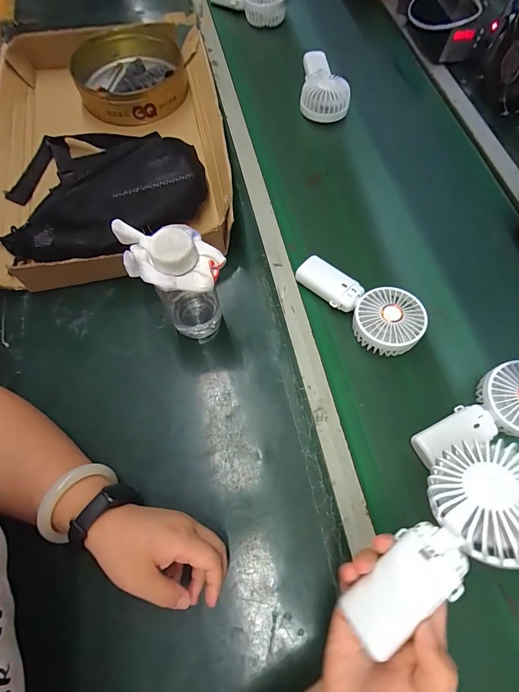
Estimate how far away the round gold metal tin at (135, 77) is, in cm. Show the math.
Edges: (71, 77), (187, 77)
True size: about 20.5 cm
Size in pixels = 187 - 71 = 116 px
Focal length: about 340 px
Distance = focal length * true size / size in pixels = 340 * 20.5 / 116 = 60.1 cm
